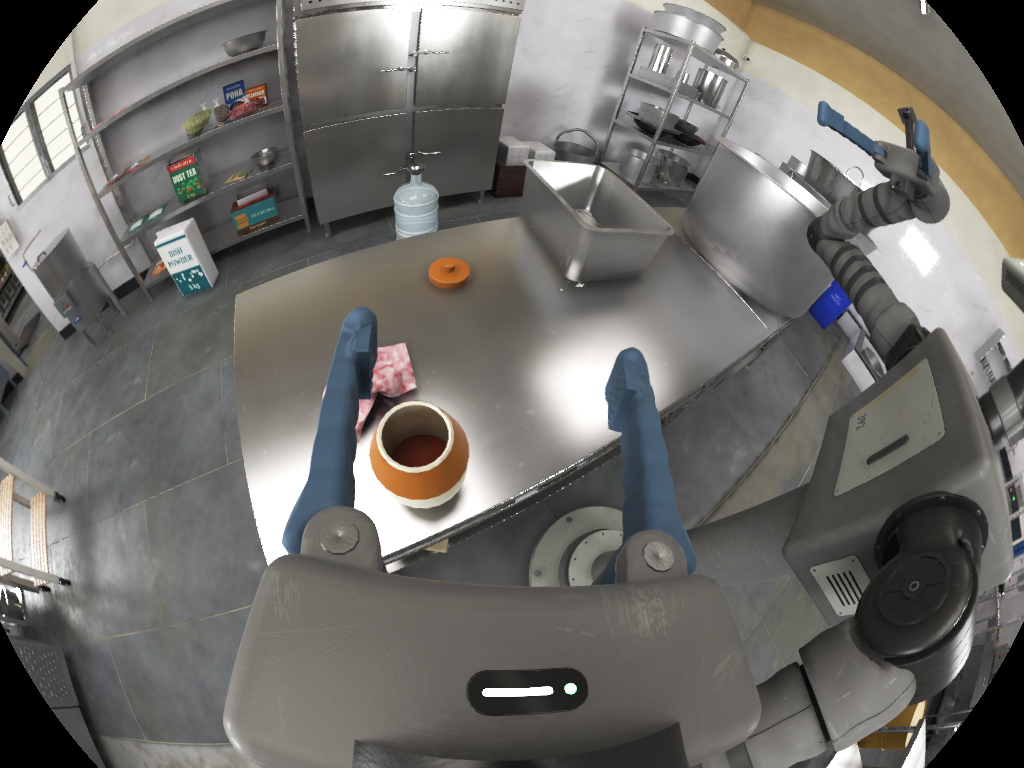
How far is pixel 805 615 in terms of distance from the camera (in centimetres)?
107.2

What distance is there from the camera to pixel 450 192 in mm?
2158

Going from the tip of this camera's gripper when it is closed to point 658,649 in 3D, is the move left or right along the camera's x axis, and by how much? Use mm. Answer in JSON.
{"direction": "right", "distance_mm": 34}

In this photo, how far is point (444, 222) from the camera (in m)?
2.212

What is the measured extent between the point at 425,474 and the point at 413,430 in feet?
0.434

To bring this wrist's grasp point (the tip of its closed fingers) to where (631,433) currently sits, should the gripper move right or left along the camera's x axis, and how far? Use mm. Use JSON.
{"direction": "right", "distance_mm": 57}

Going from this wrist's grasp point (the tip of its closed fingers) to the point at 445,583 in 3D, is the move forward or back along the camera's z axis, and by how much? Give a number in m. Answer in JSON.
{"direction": "back", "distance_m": 0.122}

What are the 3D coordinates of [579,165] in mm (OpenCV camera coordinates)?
(187, -607, 798)

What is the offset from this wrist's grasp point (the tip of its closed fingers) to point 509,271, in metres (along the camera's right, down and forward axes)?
(0.002, -0.228, 0.538)

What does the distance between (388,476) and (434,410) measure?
0.296 ft

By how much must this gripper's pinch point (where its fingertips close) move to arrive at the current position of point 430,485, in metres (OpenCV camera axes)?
(-0.076, 0.122, 0.158)

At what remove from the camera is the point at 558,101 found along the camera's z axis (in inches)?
91.98

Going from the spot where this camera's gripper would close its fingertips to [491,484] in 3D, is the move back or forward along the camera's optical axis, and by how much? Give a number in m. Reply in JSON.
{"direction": "forward", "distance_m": 0.290}

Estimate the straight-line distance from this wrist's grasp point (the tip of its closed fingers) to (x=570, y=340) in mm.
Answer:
477

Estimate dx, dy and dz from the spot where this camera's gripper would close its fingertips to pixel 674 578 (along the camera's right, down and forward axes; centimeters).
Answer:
(4.3, 6.0, -11.5)

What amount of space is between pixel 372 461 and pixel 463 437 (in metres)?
0.106

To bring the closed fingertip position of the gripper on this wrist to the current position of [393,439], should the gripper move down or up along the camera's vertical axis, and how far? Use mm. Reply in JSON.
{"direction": "down", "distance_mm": 90}

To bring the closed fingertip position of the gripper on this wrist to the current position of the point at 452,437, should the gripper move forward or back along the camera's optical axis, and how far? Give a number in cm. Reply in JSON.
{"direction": "forward", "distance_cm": 16.5}

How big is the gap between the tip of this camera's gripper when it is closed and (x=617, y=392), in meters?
0.064

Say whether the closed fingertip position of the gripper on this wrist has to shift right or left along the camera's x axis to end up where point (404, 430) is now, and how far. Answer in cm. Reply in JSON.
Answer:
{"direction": "left", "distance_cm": 13.5}
